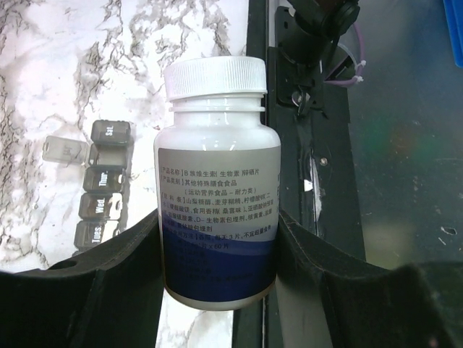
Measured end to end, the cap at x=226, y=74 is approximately 0.035m.
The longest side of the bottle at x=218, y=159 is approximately 0.088m.
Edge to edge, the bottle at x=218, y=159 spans 0.045m.
